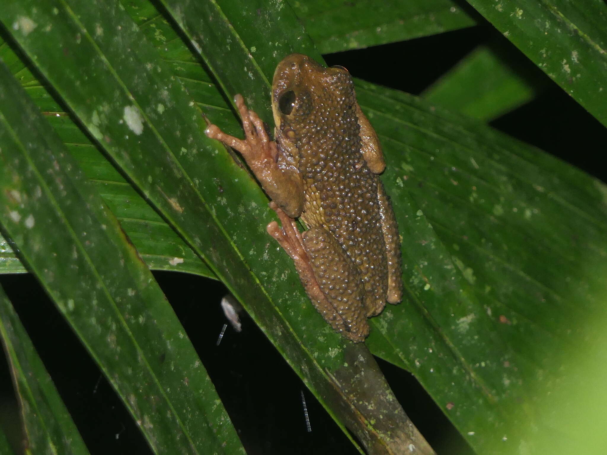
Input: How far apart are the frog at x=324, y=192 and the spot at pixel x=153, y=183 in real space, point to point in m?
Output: 0.044 m.
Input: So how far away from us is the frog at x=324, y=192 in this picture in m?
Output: 0.136 m.
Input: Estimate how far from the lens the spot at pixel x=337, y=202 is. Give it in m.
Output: 0.135 m.
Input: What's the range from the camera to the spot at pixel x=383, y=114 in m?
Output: 0.150 m.
